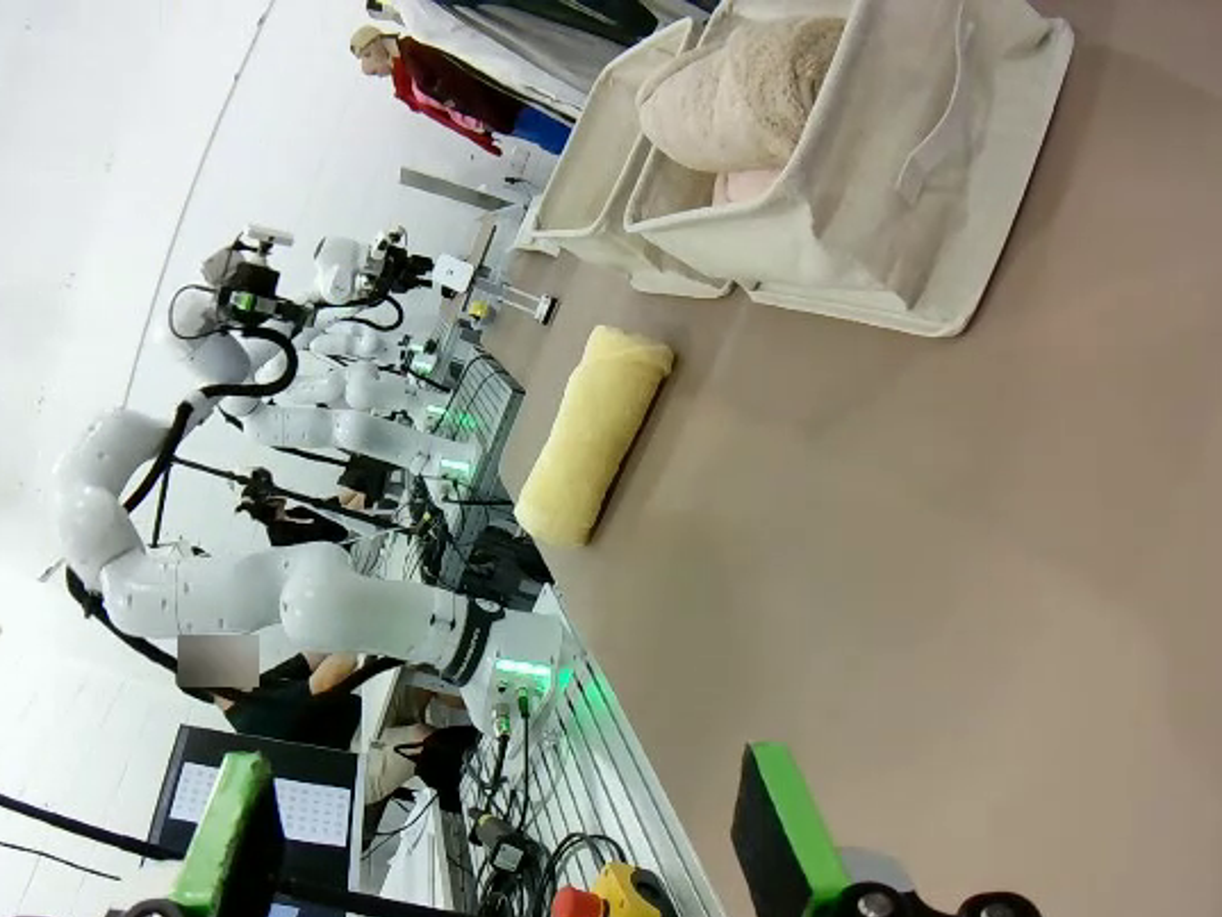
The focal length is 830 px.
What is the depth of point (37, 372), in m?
4.112
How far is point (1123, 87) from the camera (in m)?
0.284
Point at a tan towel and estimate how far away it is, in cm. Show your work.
Pixel: (617, 376)
Edges: (541, 539), (638, 336)
Span in pixels = √((638 - 541)² + (539 - 336)²) = 225 px
Physical span ≈ 21.1 cm
Distance from the camera = focal length × physical span / span in pixels = 830 × 21.1 / 225 = 77.8 cm
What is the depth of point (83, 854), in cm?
284.5
